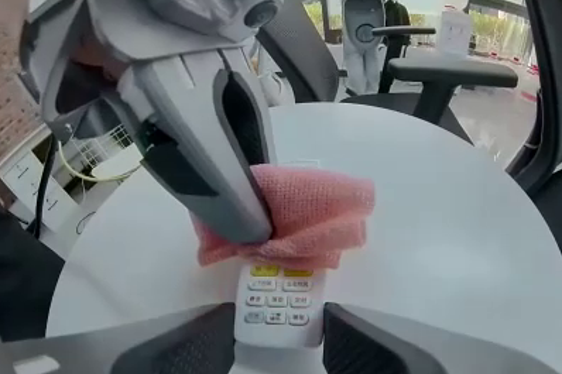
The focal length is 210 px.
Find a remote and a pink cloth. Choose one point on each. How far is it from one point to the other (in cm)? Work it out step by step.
Remote: pixel (278, 302), depth ≈ 9.8 cm
Pink cloth: pixel (319, 209), depth ≈ 12.0 cm
Difference across the image ≈ 5.0 cm
Depth difference = 12.0 − 9.8 = 2.2 cm
Straight-line distance = √(difference across the image² + depth difference²) = √(5.0² + 2.2²) = 5.5 cm
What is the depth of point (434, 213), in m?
0.157
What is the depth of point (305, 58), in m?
0.495
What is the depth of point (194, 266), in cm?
16.6
